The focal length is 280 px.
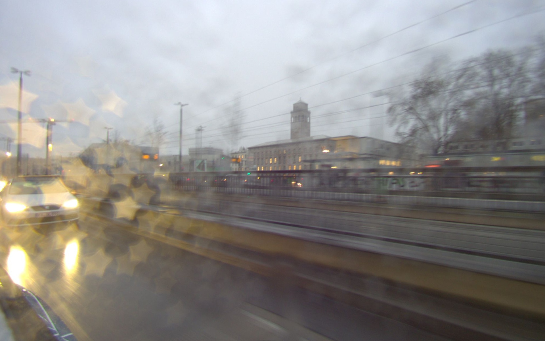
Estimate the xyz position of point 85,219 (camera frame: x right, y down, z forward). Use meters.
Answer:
(-6.11, 1.62, 9.46)

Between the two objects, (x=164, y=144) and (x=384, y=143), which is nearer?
(x=164, y=144)

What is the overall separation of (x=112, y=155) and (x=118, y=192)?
23.6m

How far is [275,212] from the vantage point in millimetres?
12298

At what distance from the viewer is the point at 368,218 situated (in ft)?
31.0

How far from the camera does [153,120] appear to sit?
77.0 feet

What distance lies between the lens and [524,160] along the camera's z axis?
733 inches

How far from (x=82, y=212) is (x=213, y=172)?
6652 centimetres

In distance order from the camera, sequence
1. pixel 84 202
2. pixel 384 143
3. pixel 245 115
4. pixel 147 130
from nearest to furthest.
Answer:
pixel 84 202, pixel 245 115, pixel 147 130, pixel 384 143

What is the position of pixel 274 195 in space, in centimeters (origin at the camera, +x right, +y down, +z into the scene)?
(28, 115, 1265)

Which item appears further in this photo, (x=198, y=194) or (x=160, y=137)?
(x=160, y=137)

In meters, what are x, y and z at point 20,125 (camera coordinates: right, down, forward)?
(-32.22, -5.55, 36.79)

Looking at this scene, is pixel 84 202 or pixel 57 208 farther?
pixel 84 202

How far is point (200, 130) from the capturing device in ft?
72.0

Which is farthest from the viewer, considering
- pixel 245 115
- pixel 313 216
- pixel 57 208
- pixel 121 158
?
pixel 121 158

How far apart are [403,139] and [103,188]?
5603cm

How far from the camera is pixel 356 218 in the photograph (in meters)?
9.70

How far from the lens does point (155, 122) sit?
2336cm

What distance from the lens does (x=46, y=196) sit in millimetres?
8893

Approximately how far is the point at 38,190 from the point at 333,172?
2400 cm

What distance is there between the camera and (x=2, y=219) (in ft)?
26.9

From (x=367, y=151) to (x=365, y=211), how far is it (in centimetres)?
4083

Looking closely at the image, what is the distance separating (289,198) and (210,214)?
4.61 m
